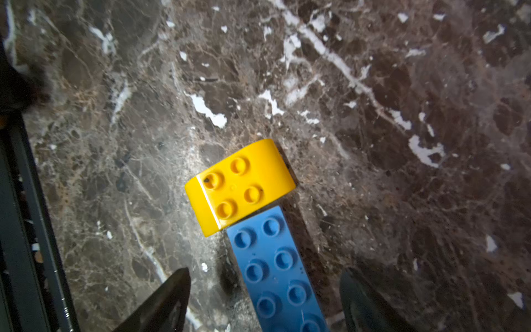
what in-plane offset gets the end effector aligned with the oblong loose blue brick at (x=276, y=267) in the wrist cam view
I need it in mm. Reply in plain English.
The move is 8 mm right and 3 mm up.
